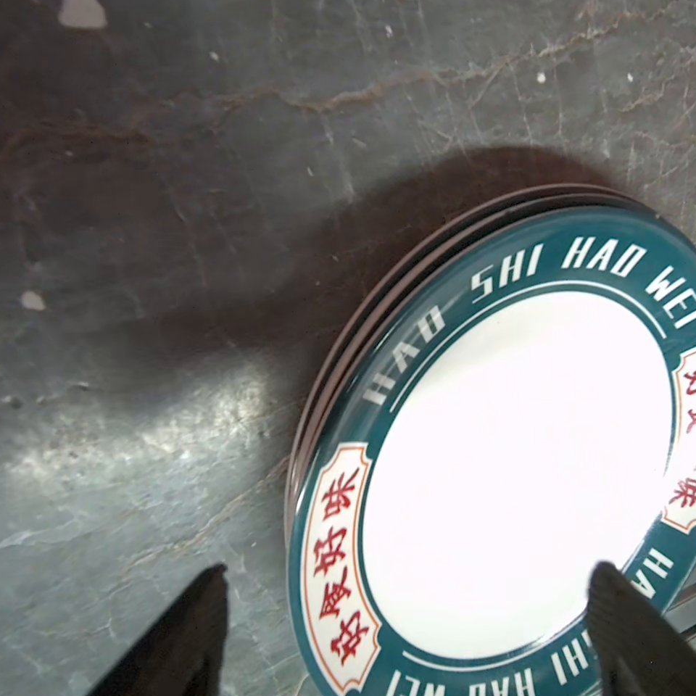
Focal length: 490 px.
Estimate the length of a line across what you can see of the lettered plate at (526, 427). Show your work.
True size ≈ 17.3 cm
Edges: (316, 685), (695, 251)
Size in pixels = √((695 − 316)² + (685 − 251)²) = 576 px
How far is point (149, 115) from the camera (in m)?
0.118
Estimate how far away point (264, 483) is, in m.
0.153
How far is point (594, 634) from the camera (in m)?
0.093
